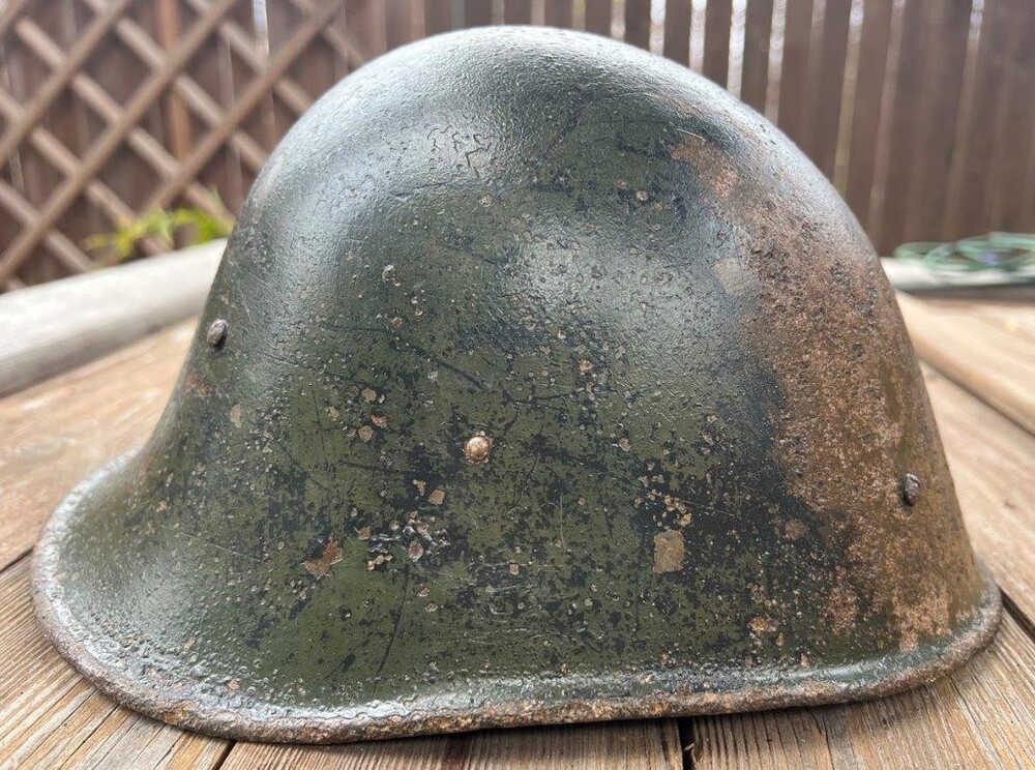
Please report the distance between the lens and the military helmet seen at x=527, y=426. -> Depth: 0.390m.
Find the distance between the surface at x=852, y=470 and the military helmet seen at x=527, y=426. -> ~0.097m
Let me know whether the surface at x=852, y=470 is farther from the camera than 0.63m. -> No
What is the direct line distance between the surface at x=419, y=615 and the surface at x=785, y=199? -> Around 0.164m.
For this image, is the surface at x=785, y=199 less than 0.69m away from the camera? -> Yes
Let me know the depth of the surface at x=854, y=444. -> Roughly 0.397m from the viewpoint.
